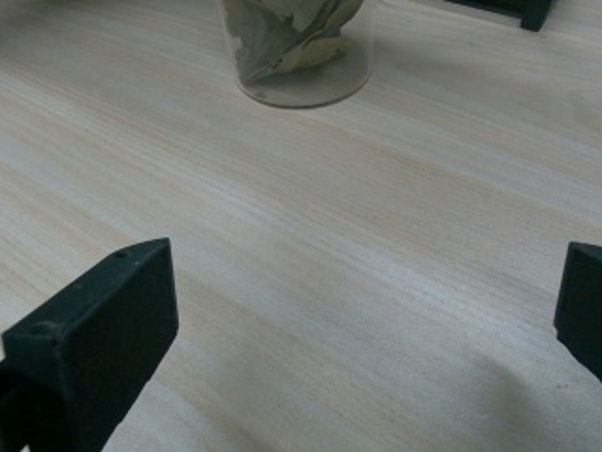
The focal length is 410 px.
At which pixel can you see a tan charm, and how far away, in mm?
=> I can't find the tan charm in this picture.
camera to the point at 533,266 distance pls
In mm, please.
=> 123 mm.
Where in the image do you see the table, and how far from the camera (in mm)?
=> 354,234, 136 mm
